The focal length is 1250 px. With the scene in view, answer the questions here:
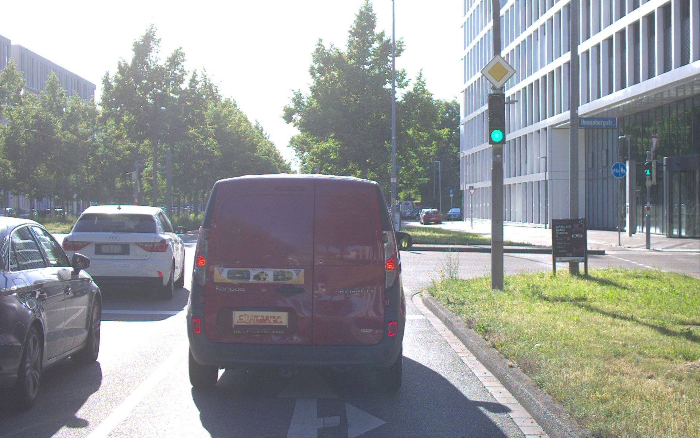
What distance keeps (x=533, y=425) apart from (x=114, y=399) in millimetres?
3215

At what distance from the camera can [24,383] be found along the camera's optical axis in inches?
344

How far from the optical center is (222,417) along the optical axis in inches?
360

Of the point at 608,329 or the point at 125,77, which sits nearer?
the point at 608,329

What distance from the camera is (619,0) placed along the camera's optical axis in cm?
6406

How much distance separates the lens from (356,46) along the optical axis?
65143 mm

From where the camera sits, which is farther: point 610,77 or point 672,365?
point 610,77

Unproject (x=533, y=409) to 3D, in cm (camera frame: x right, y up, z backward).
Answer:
(142, -148, -953)

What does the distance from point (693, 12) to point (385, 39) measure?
1888 cm

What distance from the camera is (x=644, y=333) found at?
13804 millimetres

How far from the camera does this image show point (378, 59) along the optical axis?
64.4m

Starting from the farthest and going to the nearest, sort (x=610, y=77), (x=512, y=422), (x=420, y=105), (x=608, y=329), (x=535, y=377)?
(x=610, y=77) > (x=420, y=105) > (x=608, y=329) > (x=535, y=377) > (x=512, y=422)

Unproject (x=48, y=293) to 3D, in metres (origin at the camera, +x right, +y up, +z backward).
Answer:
(-2.26, -0.59, -9.43)

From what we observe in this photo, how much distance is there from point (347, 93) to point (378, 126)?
7.34ft

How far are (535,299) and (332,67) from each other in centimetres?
4745

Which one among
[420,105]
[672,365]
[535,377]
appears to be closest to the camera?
[535,377]

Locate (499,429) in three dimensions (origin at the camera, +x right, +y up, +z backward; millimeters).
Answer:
(1080, -1517, -8878)

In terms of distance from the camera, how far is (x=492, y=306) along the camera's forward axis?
54.4 ft

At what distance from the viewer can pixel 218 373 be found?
9.75m

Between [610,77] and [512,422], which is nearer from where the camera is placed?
[512,422]

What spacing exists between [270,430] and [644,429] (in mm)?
2518

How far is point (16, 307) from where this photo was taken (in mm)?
8846

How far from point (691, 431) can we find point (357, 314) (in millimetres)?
2786
